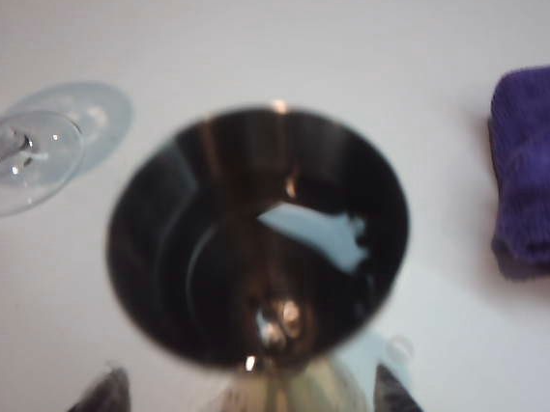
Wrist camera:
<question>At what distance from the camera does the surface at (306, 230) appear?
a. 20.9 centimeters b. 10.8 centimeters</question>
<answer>a</answer>
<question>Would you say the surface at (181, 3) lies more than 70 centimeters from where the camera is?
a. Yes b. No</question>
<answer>b</answer>
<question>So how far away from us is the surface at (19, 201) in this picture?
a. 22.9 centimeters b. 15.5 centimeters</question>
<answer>a</answer>
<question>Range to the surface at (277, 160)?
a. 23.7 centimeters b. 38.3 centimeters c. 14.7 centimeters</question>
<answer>a</answer>
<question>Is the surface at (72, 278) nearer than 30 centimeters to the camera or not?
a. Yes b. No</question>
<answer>a</answer>
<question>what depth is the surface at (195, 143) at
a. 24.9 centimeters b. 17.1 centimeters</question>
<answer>a</answer>
